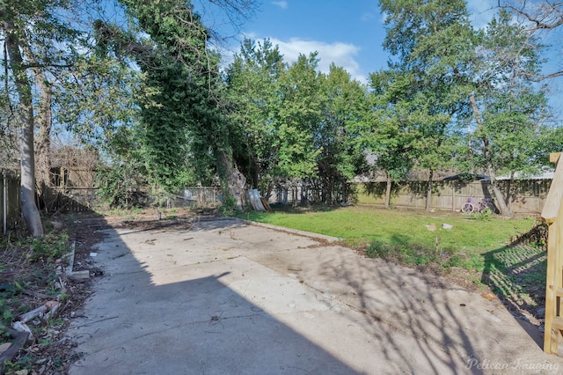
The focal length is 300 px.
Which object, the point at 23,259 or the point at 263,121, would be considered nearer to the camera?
the point at 23,259

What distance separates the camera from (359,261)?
541 cm

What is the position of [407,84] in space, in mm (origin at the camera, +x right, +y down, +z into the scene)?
(6659, -5406, 15641)

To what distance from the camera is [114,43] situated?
6.71 meters

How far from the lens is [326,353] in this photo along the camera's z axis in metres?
2.46

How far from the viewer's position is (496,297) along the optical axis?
11.7ft

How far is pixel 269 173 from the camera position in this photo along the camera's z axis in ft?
52.1

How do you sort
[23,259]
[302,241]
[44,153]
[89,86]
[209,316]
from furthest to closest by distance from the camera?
[44,153] > [302,241] > [89,86] > [23,259] > [209,316]

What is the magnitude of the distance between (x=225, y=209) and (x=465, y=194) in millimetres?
12334

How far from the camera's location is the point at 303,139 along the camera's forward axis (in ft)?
45.6

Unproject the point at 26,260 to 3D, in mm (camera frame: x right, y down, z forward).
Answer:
(-3983, 1135, 4637)

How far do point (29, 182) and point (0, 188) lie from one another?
519mm

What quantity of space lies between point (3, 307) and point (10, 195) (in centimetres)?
486

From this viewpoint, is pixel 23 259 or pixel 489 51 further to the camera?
pixel 489 51

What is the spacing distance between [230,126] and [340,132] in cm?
768

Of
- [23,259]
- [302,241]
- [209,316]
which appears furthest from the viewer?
[302,241]

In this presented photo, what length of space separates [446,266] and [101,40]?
810 centimetres

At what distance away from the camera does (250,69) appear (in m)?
14.2

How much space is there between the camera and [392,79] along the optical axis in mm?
16484

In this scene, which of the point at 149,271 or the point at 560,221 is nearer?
the point at 560,221

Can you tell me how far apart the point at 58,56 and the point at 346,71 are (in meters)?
17.4

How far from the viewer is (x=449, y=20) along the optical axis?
14594mm

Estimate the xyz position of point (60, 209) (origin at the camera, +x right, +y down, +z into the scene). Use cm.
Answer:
(-951, 93, 1275)
